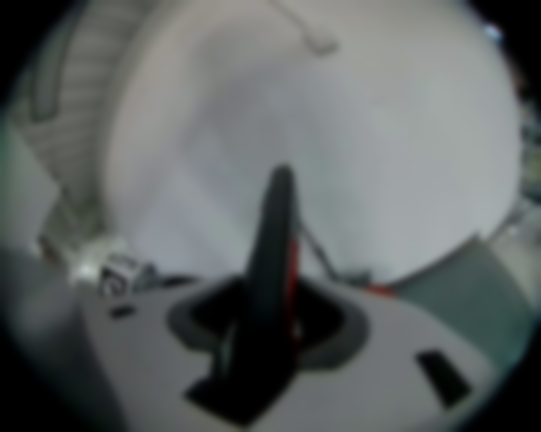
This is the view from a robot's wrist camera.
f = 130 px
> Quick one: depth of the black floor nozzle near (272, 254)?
About 3.6 in.
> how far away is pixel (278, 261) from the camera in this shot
About 3.4 in.
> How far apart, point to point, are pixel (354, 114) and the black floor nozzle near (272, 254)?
About 20.1 in.
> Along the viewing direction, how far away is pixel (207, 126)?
About 17.1 in.
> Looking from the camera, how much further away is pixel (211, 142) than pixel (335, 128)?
About 4.2 in.
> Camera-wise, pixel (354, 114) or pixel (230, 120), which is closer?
Pixel (354, 114).
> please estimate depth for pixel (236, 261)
About 31.5 in.
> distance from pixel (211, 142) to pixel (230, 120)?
About 4.8 in.
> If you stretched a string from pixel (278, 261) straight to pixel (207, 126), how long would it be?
About 23.2 in.
